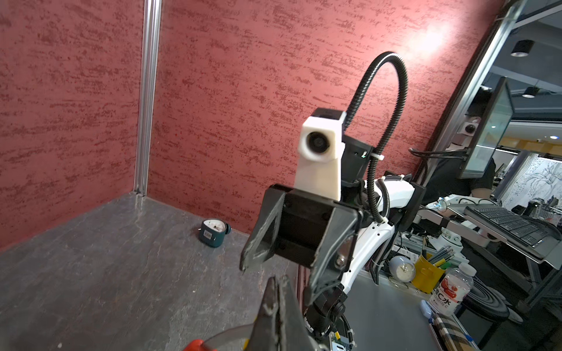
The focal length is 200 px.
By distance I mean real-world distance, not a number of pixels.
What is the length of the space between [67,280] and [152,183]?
458mm

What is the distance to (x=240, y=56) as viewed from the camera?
673 mm

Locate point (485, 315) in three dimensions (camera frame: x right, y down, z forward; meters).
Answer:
(1.134, 0.723, 1.082)

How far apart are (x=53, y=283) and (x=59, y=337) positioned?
130 mm

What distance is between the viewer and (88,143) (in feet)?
1.950

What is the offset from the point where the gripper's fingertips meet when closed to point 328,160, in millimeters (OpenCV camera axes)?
(46, -62, 85)

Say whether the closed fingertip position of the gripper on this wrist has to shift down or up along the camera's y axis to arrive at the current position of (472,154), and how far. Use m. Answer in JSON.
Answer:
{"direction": "up", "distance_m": 0.098}

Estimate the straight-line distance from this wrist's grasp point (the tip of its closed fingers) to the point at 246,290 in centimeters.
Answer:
54.3

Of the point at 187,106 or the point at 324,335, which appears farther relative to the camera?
the point at 187,106

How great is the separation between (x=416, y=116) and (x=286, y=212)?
2.170 feet

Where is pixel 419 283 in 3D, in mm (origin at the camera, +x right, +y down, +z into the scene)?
(558, 407, 783)

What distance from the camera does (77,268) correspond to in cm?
47.5

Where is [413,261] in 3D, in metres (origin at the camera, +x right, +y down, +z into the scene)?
(0.580, 0.351, 0.852)

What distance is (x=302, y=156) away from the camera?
19.7cm

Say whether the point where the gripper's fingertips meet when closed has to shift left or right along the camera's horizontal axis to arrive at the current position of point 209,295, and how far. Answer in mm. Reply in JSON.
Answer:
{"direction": "left", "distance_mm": 181}

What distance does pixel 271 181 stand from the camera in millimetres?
778

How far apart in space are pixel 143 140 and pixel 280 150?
0.546 meters

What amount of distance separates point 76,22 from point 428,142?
3.426 ft

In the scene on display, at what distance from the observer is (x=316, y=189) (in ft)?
0.669

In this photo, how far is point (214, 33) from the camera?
0.665m

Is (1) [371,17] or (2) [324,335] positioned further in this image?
(1) [371,17]

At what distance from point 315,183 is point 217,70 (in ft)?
2.156

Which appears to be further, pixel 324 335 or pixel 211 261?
pixel 211 261

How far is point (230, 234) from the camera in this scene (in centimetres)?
74.6

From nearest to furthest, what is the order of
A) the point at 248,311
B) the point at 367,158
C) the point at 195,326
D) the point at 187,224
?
the point at 367,158 < the point at 195,326 < the point at 248,311 < the point at 187,224

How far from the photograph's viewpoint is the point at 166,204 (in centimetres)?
80.3

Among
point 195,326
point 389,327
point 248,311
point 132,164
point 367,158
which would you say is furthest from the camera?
point 132,164
